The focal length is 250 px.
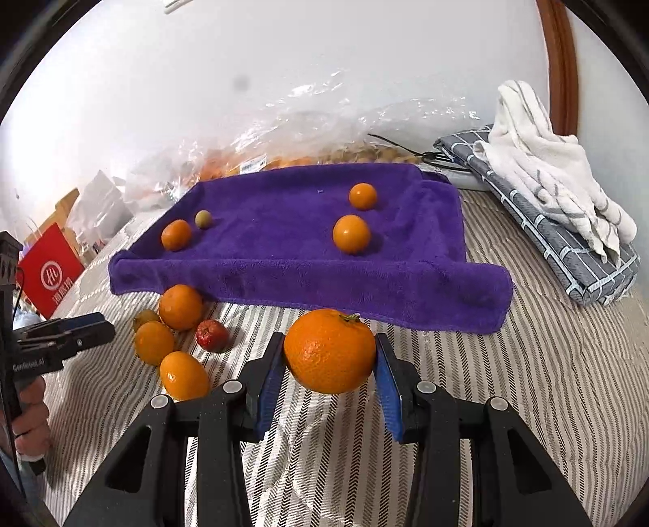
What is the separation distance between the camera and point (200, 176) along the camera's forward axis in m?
0.374

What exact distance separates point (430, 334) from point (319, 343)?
0.091m

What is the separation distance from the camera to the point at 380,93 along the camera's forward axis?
0.320m

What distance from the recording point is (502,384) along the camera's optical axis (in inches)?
4.51

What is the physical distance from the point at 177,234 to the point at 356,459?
28.2 cm

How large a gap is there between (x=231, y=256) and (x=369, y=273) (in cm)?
15.0

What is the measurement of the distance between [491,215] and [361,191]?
163mm

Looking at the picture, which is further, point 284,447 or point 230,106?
point 230,106

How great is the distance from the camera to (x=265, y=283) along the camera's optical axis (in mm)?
176

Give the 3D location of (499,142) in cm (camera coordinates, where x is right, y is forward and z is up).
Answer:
(23.4, 24.7, 18.4)

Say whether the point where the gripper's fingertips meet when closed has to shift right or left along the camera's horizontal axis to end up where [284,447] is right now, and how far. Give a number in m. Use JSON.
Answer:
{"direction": "left", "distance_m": 0.025}

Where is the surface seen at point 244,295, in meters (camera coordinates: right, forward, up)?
(-0.067, 0.188, -0.015)

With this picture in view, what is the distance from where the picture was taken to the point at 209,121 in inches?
16.42

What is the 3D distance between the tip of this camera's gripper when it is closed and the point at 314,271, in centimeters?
5.3

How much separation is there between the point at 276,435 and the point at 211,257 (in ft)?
0.626

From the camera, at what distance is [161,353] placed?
14.4 centimetres

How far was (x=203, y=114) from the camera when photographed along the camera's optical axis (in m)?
0.407

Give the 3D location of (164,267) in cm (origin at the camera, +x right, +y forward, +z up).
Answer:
(-14.9, 19.1, 0.7)

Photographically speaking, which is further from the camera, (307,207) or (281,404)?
(307,207)

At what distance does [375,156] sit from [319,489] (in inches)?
15.84

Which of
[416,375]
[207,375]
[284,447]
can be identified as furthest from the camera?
[207,375]

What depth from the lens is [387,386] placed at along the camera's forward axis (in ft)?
0.271

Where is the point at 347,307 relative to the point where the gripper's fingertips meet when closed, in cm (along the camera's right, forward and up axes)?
(1.1, 4.0, 1.5)

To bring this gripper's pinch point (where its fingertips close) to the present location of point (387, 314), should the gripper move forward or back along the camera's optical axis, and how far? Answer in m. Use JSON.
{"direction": "forward", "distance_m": 0.032}

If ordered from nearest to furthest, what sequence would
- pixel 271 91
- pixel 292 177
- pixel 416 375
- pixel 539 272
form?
pixel 416 375
pixel 539 272
pixel 292 177
pixel 271 91

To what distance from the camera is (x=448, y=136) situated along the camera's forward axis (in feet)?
0.994
